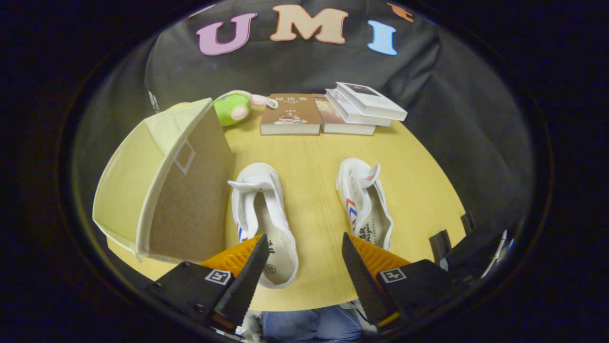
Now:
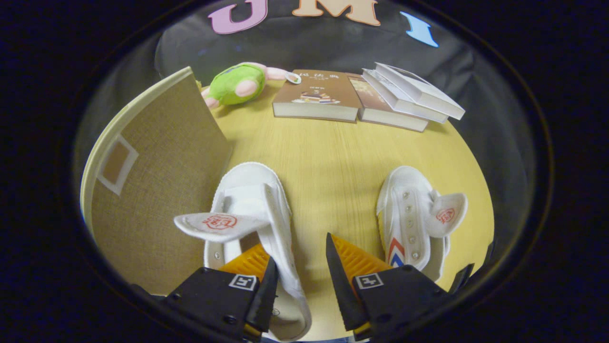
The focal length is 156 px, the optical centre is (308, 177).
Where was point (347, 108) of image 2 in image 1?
[312, 125]
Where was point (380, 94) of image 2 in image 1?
[337, 110]
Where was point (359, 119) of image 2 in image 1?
[322, 132]
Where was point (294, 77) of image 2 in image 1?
[272, 102]
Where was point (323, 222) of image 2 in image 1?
[303, 198]
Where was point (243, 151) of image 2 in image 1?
[242, 160]
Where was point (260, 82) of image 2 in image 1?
[248, 107]
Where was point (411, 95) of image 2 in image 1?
[359, 109]
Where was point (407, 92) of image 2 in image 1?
[357, 106]
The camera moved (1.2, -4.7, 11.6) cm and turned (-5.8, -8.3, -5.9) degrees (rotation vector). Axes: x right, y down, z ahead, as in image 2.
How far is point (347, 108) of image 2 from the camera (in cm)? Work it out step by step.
In image 1: (312, 125)
Lens distortion: too large to triangulate
Depth ≈ 25.8 cm
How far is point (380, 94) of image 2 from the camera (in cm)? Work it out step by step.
In image 1: (337, 110)
Lens distortion: too large to triangulate
Depth ≈ 30.4 cm
